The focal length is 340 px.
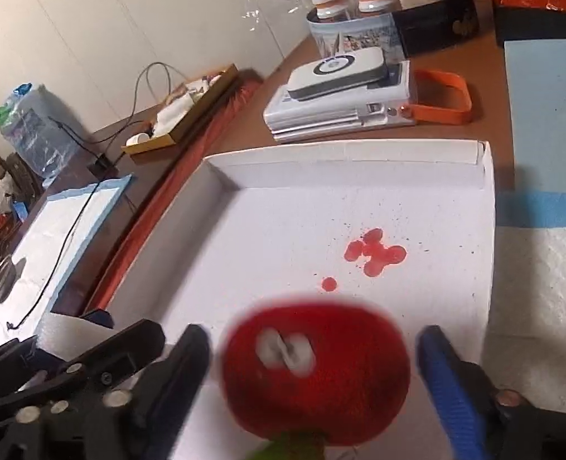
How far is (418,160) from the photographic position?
0.727 ft

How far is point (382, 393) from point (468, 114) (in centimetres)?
25.6

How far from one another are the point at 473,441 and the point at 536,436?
1.5 centimetres

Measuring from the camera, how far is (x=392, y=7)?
0.348 metres

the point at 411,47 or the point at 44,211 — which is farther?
the point at 44,211

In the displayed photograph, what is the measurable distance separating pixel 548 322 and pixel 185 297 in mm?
257

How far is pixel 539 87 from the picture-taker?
248mm

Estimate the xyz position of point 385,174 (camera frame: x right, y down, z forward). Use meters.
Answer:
(0.075, -0.041, 0.243)

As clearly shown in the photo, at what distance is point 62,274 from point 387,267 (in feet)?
2.032

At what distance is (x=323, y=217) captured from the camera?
0.850 feet

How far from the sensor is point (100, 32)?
2.767 feet

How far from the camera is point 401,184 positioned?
0.791 feet

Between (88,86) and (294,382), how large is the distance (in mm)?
1372

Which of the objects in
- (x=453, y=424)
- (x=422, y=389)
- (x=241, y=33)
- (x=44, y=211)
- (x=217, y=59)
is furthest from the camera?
(x=44, y=211)

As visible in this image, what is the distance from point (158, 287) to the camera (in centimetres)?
28.0

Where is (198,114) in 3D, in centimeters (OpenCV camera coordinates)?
(-18.7, -25.2, 70.6)

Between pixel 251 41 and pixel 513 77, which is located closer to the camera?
pixel 513 77

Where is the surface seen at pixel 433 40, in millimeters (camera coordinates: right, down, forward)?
(180, -238, 350)

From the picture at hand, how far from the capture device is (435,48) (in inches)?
14.04

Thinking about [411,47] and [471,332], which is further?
[411,47]

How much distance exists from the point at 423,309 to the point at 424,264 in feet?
0.102

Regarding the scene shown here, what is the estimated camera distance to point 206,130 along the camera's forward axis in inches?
27.14

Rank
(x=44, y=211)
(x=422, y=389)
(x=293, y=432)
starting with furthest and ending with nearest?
1. (x=44, y=211)
2. (x=422, y=389)
3. (x=293, y=432)
